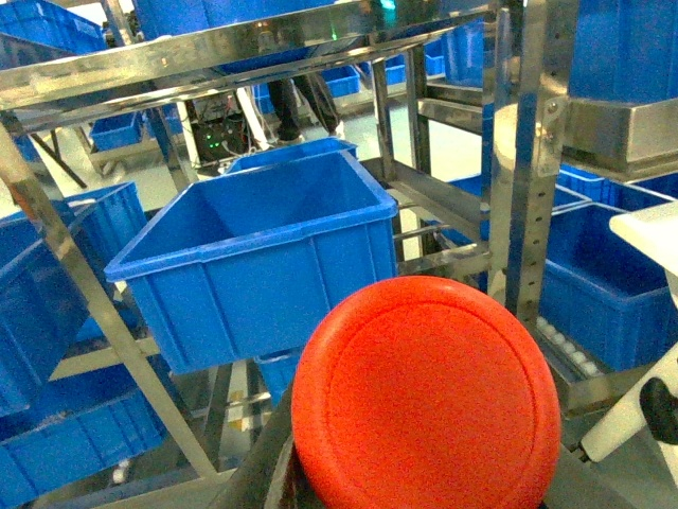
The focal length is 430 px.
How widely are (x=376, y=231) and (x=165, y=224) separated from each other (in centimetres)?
37.1

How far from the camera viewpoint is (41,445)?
911 mm

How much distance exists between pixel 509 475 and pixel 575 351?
3.412 ft

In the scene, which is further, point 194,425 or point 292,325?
point 194,425

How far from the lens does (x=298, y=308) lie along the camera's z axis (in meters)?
0.548

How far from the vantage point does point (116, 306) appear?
2.170 ft

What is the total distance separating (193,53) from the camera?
488 mm

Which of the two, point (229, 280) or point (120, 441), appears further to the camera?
point (120, 441)

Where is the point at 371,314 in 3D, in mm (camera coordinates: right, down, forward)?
(4, 8, 66)

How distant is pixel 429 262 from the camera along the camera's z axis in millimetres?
755

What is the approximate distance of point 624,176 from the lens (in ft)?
1.959

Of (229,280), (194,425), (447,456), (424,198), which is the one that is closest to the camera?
(447,456)

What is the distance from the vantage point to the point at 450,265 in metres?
0.746

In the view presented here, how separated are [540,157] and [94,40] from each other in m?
1.035

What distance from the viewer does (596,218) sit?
1193mm

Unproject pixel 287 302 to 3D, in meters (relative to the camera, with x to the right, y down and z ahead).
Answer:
(-0.075, 0.049, 0.542)

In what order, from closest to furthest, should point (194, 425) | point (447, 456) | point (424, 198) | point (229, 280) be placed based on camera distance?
point (447, 456)
point (229, 280)
point (194, 425)
point (424, 198)

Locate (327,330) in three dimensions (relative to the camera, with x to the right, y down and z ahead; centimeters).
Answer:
(-0.3, 1.0, 6.7)

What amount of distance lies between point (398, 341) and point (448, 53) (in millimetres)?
1373

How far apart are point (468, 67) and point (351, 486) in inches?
50.02

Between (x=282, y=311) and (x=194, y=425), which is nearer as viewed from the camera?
(x=282, y=311)

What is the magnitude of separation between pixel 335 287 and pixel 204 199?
1.603ft

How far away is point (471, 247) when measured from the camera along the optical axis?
0.771 metres
